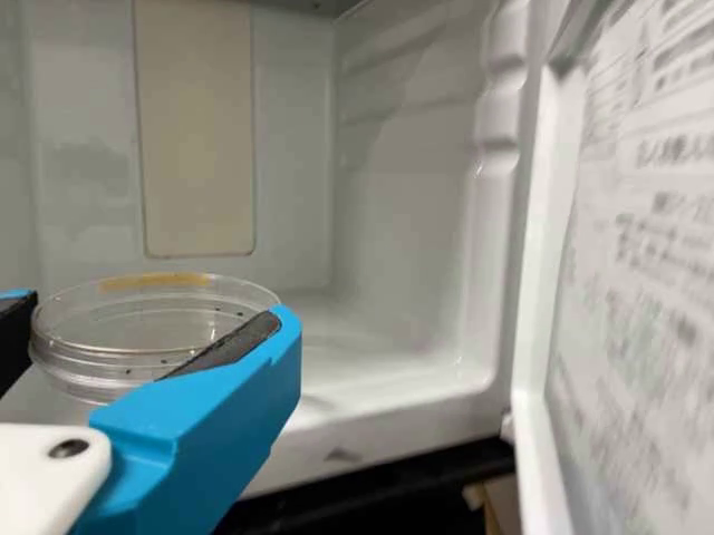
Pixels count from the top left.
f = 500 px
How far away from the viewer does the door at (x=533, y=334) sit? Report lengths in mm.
264 millimetres
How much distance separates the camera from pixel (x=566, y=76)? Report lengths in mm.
232 millimetres
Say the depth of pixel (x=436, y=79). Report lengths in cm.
33 centimetres
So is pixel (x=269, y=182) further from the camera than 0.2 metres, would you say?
yes
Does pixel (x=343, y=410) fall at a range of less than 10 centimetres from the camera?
no
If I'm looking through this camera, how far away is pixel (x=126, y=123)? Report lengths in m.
0.42 metres
